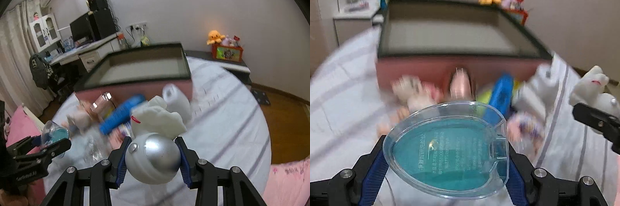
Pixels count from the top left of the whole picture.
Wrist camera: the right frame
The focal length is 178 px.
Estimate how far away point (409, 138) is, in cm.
10.7
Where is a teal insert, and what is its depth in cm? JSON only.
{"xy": [448, 150], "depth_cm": 10.0}
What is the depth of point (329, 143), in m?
0.16
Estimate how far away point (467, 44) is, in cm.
33.6
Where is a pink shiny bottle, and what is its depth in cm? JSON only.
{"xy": [460, 83], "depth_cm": 20.8}
